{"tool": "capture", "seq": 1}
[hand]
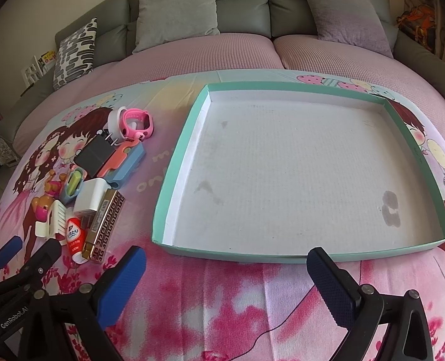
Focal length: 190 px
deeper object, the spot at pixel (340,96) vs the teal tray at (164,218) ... The spot at pixel (340,96)
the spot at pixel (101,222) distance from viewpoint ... 0.161 meters
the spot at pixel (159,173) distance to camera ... 0.212 meters
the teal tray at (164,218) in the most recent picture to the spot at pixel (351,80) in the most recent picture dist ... 0.433 meters
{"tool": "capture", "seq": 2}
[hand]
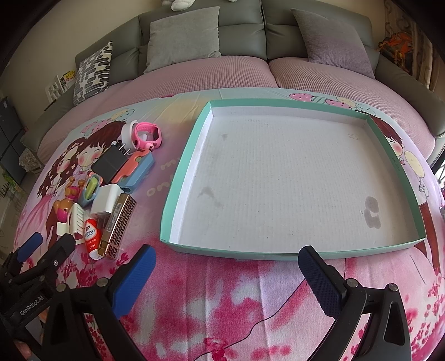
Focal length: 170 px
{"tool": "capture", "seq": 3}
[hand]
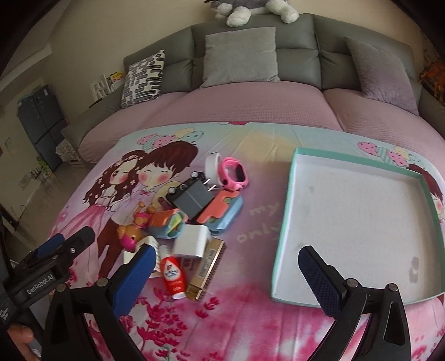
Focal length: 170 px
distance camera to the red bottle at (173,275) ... 0.180 meters
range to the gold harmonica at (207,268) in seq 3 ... 0.179 meters
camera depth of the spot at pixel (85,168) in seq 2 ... 0.258 meters
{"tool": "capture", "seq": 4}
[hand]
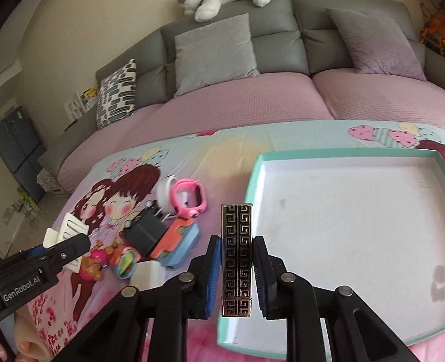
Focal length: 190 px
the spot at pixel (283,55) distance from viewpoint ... 0.719 meters
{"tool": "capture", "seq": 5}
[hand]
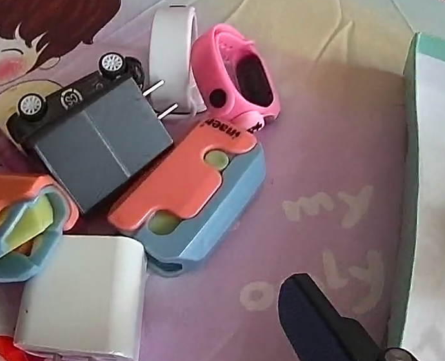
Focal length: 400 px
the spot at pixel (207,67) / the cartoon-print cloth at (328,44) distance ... 0.108 meters
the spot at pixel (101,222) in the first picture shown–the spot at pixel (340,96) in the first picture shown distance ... 0.344 meters
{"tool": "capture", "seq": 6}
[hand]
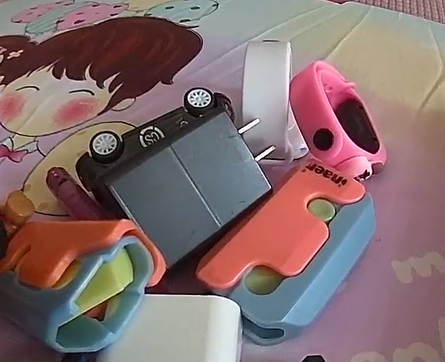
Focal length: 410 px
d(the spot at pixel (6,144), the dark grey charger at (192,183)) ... 0.146 meters
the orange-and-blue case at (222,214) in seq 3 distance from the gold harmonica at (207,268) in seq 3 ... 0.075 meters
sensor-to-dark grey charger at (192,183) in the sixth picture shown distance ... 0.136 meters
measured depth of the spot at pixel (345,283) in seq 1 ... 0.064 meters
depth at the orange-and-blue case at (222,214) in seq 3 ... 0.225 meters
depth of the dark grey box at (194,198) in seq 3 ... 0.234 meters
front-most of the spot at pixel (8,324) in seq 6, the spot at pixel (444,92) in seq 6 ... The spot at pixel (8,324) in seq 6
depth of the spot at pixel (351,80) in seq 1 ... 0.303 meters
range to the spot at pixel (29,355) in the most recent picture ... 0.125 meters
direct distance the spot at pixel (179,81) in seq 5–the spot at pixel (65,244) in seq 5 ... 0.089 meters
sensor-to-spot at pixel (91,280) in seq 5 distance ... 0.122 meters
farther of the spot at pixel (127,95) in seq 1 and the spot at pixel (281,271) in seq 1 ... The spot at pixel (127,95) in seq 1
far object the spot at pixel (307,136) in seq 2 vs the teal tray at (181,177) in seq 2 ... The spot at pixel (307,136) in seq 2
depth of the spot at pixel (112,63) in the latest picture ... 0.255 meters
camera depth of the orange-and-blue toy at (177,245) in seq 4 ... 0.209 meters
